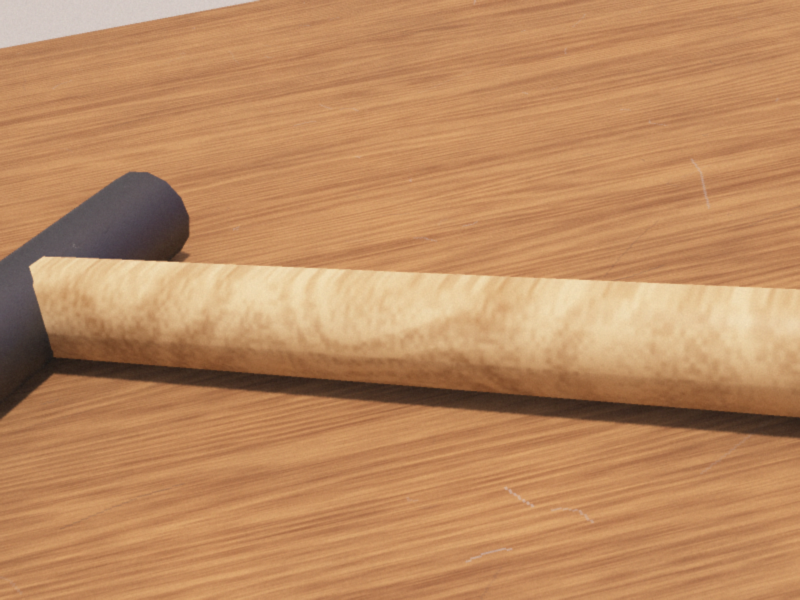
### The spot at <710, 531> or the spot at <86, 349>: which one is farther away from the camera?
the spot at <86, 349>

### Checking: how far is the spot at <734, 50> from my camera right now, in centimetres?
46.9 centimeters or so.

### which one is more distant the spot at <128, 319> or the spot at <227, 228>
The spot at <227, 228> is further away.

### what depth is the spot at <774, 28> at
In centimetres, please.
That's 48.6 centimeters.

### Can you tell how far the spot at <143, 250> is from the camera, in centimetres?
Estimated at 34.2 centimeters.

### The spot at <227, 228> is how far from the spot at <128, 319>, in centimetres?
Roughly 9.3 centimeters in a straight line.

